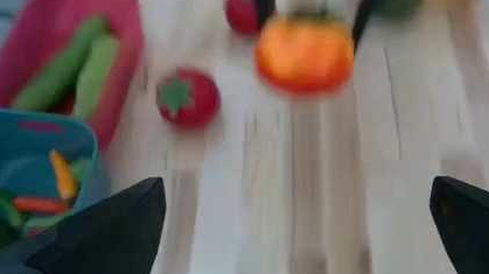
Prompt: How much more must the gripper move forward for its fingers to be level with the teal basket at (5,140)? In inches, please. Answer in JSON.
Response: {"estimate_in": 9.8}

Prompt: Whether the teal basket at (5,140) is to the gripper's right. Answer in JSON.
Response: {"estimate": false}

